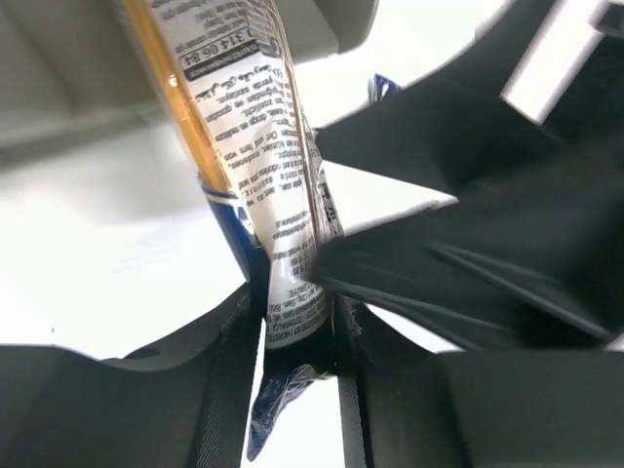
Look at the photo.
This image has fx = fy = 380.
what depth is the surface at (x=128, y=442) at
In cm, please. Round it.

4 centimetres

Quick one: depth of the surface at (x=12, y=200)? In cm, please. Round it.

20 centimetres

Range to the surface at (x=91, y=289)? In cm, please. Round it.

23 centimetres

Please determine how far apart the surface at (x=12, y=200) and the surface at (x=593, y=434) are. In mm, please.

252 millimetres

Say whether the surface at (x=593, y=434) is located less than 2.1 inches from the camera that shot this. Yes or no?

yes

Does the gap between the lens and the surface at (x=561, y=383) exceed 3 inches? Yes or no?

no

